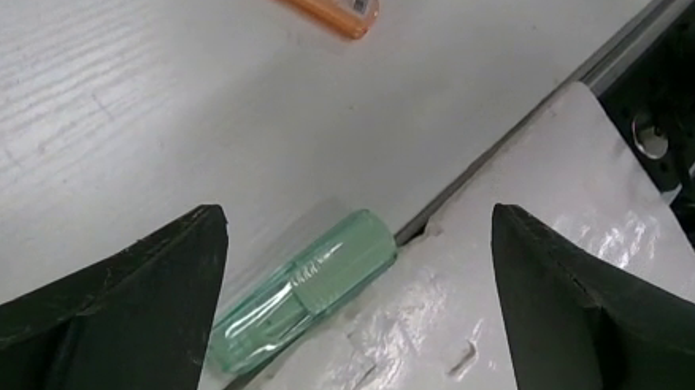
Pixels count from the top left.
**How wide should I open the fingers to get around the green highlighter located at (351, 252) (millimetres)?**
24 mm

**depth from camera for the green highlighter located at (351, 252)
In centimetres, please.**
24.7 cm

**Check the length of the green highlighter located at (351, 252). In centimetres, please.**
8.5 cm

